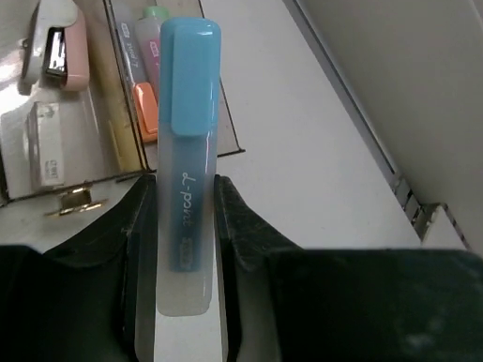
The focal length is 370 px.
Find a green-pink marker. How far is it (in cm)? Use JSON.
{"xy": [148, 32], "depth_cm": 29.2}
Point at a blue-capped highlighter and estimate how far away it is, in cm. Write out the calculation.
Pixel: (188, 99)
Opposite edges: (183, 315), (191, 17)
Size in the image = sqrt((191 - 183)^2 + (315 - 17)^2) = 298 px
True size: about 11.3 cm
Depth = focal length * true size / size in the image = 370 * 11.3 / 298 = 14.0 cm
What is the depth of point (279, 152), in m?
0.391
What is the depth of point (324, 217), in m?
0.409
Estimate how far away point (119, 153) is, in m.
0.268
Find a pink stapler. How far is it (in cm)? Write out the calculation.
Pixel: (57, 43)
Opposite edges: (32, 36), (86, 45)
Size in the image = sqrt((86 - 32)^2 + (45 - 36)^2) = 55 px
True size: about 3.5 cm
Depth = focal length * true size / size in the image = 370 * 3.5 / 55 = 23.5 cm
